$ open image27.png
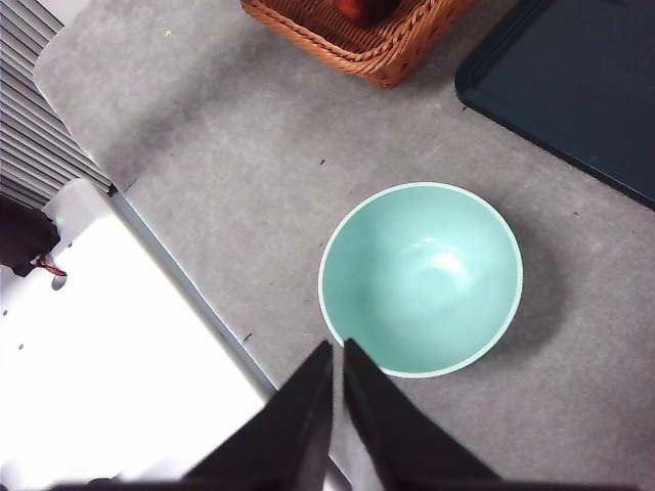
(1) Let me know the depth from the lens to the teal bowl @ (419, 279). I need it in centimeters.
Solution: 32.3
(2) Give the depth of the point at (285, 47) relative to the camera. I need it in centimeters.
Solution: 46.3
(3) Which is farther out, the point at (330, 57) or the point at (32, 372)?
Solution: point at (32, 372)
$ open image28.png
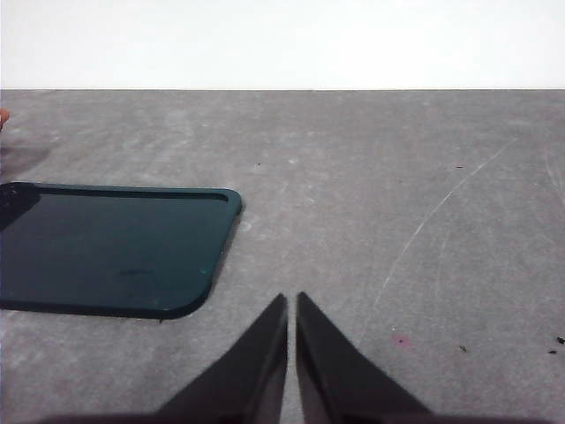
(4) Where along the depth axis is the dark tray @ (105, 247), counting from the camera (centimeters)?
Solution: 33.6
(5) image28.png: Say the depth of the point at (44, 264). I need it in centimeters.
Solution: 31.9
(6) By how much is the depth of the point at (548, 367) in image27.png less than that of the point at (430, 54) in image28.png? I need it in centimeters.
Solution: 37.1
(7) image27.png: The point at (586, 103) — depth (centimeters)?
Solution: 32.6
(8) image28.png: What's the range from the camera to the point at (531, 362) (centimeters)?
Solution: 23.7
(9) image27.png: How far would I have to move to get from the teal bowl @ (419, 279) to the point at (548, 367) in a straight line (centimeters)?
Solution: 9.5
